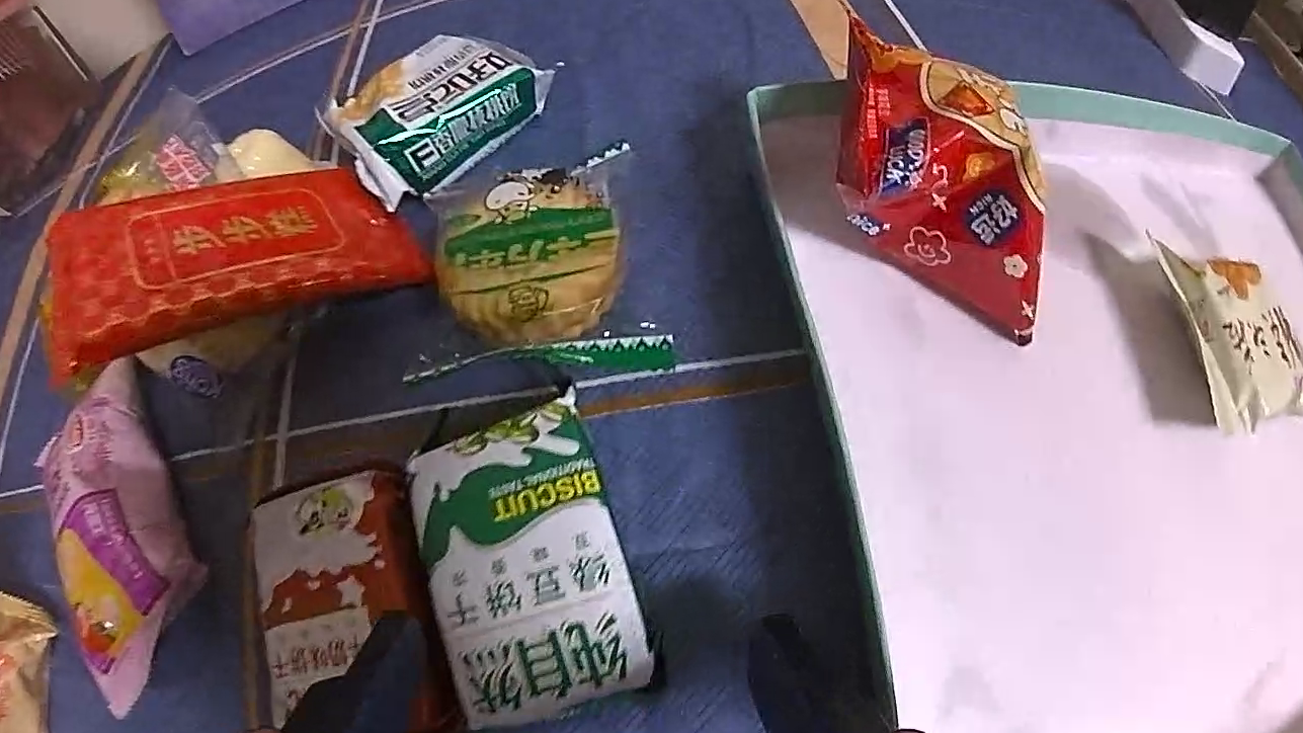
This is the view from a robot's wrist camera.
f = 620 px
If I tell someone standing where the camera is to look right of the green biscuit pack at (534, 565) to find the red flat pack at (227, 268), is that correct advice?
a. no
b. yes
a
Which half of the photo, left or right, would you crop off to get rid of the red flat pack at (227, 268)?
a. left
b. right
a
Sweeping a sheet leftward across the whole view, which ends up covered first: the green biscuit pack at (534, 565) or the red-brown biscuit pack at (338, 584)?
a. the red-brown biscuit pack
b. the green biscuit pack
b
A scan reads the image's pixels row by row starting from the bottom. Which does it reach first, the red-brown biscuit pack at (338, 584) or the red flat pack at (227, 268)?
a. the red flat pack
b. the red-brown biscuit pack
b
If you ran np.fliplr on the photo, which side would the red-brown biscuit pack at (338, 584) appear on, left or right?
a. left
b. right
b
